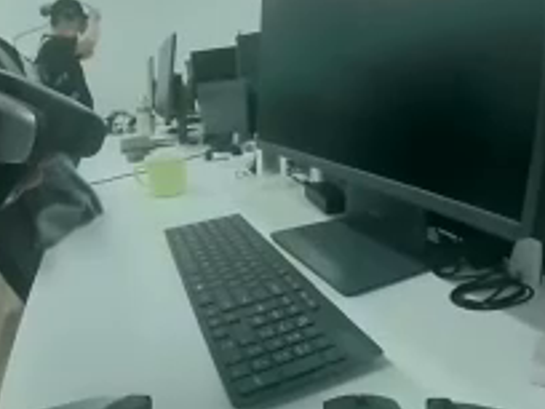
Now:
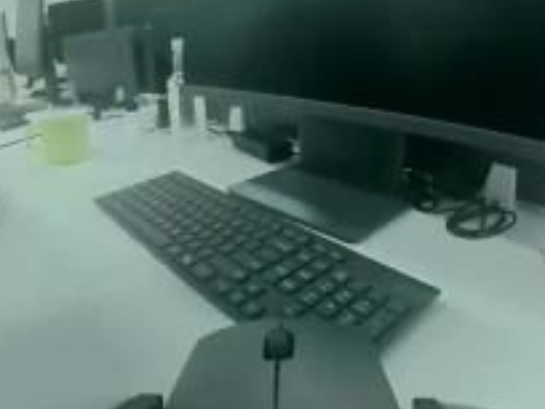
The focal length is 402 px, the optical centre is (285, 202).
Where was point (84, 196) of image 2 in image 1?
[159, 226]
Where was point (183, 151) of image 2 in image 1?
[261, 195]
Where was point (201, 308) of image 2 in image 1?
[194, 330]
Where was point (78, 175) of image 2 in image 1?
[167, 207]
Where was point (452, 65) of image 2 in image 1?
[435, 138]
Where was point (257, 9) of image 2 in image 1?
[304, 79]
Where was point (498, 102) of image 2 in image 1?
[470, 176]
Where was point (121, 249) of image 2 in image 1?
[165, 273]
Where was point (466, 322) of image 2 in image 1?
[410, 393]
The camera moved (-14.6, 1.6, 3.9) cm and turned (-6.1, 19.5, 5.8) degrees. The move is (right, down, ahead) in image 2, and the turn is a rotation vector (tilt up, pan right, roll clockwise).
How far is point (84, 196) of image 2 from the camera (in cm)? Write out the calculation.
In image 1: (159, 226)
Lens distortion: too large to triangulate
Estimated depth ≈ 54.8 cm
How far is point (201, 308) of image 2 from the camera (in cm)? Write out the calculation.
In image 1: (194, 330)
Lens distortion: small
Without the rotation = (194, 330) rotated by (6.1, -19.5, -5.8) degrees = (51, 315)
Parallax in x = 51 - 201 = -150 px
Pixels from centre = 51 - 285 = -234 px
Depth = (focal length × move right - pixels from centre × move ahead) / parallax = (402 × (-14.6) - (-234) × 3.9) / (-150) = (-5869.2 - (-912.6)) / (-150) = -4956.6 / (-150) = 33.0 cm
